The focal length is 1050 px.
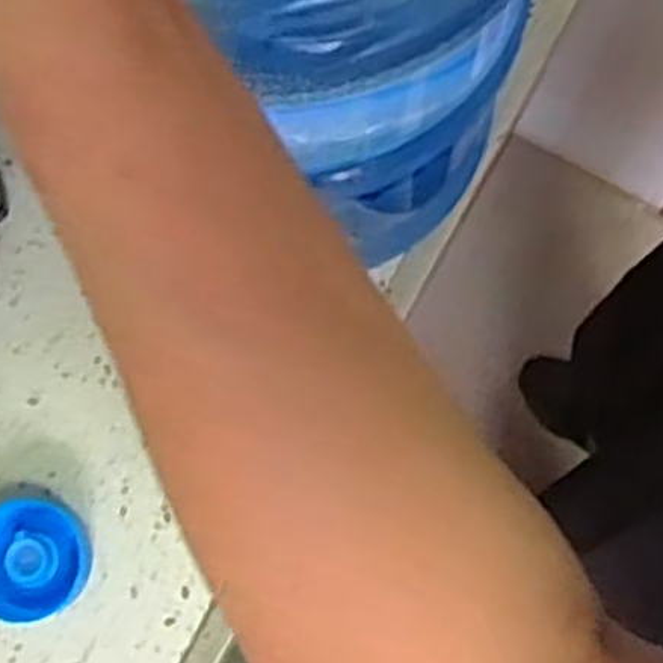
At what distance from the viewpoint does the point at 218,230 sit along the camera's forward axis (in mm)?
217

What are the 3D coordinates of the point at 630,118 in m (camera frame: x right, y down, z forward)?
(0.376, -0.268, 1.301)

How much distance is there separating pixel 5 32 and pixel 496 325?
3.813 ft

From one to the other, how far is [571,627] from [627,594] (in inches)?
22.27

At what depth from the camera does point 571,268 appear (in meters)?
1.368

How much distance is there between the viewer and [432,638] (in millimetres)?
225

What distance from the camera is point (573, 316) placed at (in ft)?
4.415

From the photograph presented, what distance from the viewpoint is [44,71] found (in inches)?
8.11

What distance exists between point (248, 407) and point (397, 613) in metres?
0.054

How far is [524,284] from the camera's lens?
1353mm

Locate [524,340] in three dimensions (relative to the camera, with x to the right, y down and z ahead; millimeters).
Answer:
(246, 11, 1328)

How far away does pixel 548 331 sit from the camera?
1.335 metres

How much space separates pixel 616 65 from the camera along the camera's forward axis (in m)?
1.248

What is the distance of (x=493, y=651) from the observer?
0.229 metres

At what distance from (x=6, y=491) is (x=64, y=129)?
0.370 meters

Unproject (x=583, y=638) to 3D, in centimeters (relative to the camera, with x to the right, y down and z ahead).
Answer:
(5.7, 7.0, 24.0)

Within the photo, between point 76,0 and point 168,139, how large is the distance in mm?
32
